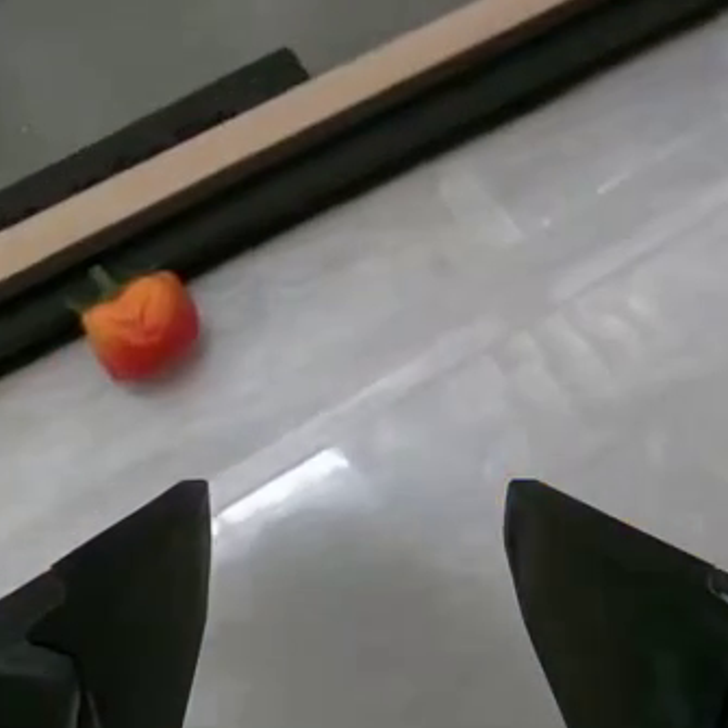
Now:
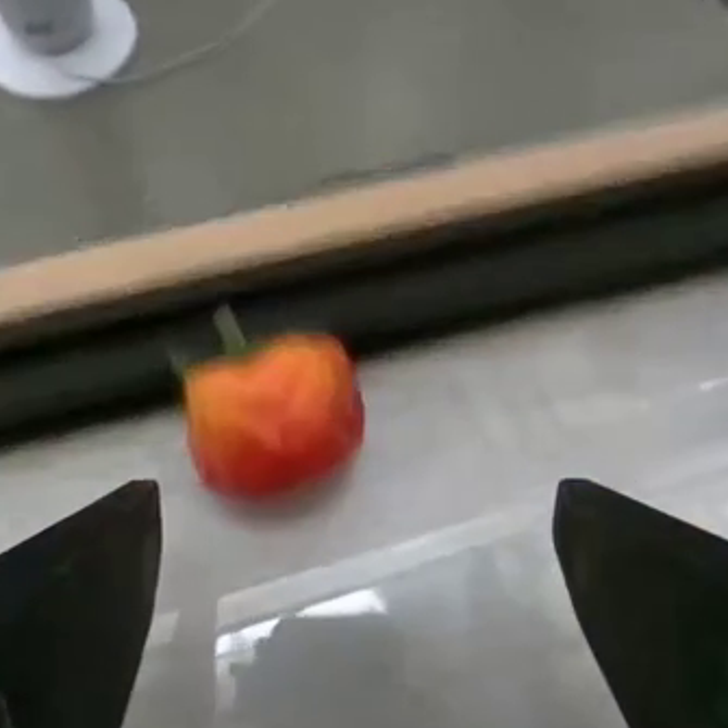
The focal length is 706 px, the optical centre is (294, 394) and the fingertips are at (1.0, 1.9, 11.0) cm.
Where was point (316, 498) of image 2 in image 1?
[186, 370]
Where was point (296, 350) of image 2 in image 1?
[143, 286]
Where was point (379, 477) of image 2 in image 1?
[244, 348]
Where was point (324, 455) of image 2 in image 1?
[176, 343]
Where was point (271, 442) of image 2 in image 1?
[141, 343]
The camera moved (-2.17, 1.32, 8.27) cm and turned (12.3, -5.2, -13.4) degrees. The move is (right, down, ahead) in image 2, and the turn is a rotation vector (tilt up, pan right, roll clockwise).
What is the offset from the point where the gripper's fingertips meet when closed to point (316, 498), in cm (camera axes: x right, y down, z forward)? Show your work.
In image 1: (186, 370)
Lens distortion: small
Without the rotation = (186, 370) rotated by (-12.3, 5.2, 13.4) degrees = (240, 504)
Disparity in x = 240 - 316 = -76 px
Pixels from centre = 240 - 294 = -54 px
Depth = (focal length * move right - pixels from centre * move ahead) / disparity = (706 * (-2.17) - (-54) * 8.27) / (-76) = (-1532.02 - (-446.58)) / (-76) = -1085.44 / (-76) = 14.3 cm
Right of the camera = (x - centre x) * depth / focal length = (316 - 294) * 14.3 / 706 = 0.4 cm
Down from the camera = (y - centre y) * depth / focal length = (498 - 394) * 14.3 / 706 = 2.1 cm
From the fingertips = (right, down, depth) - fingertips = (0.4, 2.1, 14.3) - (1.0, 1.9, 11.0) = (-0.6, 0.2, 3.3) cm
If I closed now, would that point be between the fingertips? no
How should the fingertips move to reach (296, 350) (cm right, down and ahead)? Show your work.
In image 1: (143, 286)
Lens distortion: small
Without the rotation = (143, 286) rotated by (-12.3, 5.2, 13.4) degrees = (221, 414)
Disparity in x = 221 - 296 = -75 px
Pixels from centre = 221 - 294 = -73 px
Depth = (focal length * move right - pixels from centre * move ahead) / disparity = (706 * (-2.17) - (-73) * 8.27) / (-75) = (-1532.02 - (-603.71)) / (-75) = -928.31 / (-75) = 12.4 cm
Right of the camera = (x - centre x) * depth / focal length = (296 - 294) * 12.4 / 706 = 0.0 cm
Down from the camera = (y - centre y) * depth / focal length = (350 - 394) * 12.4 / 706 = -0.8 cm
From the fingertips = (right, down, depth) - fingertips = (0.0, -0.8, 12.4) - (1.0, 1.9, 11.0) = (-1.0, -2.7, 1.4) cm
If I closed now, would that point be between the fingertips? no
